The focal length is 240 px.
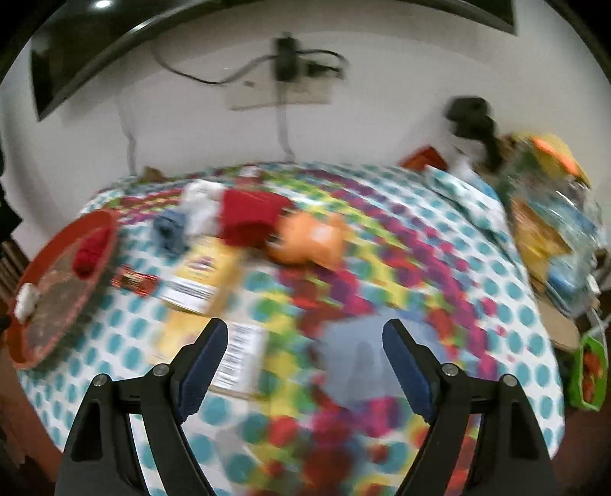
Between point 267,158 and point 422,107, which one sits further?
point 267,158

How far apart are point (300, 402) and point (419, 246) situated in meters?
0.202

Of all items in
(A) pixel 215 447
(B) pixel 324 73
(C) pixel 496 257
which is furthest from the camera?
(B) pixel 324 73

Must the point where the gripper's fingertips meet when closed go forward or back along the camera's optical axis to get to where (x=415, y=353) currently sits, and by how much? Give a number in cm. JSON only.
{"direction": "back", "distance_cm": 5.1}

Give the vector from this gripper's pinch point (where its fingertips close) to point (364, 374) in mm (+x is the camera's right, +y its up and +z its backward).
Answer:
(44, -49, -26)

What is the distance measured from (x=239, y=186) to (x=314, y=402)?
27.8 centimetres

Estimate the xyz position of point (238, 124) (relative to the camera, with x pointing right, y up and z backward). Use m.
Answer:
(-0.117, 0.241, -0.359)

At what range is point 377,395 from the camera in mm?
143

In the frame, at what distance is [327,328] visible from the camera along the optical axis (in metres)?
0.186

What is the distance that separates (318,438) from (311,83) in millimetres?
433

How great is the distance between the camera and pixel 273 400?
14.7 cm

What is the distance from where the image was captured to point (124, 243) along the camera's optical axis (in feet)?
0.944

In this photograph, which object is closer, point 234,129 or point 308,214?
point 308,214

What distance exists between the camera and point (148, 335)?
0.605ft

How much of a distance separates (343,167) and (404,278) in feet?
0.818

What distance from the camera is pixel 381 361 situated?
161 millimetres

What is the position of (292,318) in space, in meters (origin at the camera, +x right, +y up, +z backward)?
(-0.010, -0.050, -0.195)

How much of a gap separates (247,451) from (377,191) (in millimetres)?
345

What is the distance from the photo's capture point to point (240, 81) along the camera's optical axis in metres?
0.297

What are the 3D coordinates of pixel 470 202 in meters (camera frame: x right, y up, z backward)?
(0.230, 0.078, -0.260)

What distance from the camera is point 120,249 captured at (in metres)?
0.277

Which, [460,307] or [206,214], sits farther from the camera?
[206,214]

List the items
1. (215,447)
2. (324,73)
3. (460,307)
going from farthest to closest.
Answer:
(324,73) → (460,307) → (215,447)

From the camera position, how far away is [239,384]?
0.422 feet

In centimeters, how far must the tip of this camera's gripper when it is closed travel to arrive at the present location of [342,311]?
7.4

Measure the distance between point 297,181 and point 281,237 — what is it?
0.175 meters

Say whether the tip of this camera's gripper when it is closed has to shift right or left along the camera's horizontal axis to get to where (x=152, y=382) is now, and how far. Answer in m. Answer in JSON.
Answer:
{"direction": "left", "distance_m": 0.053}
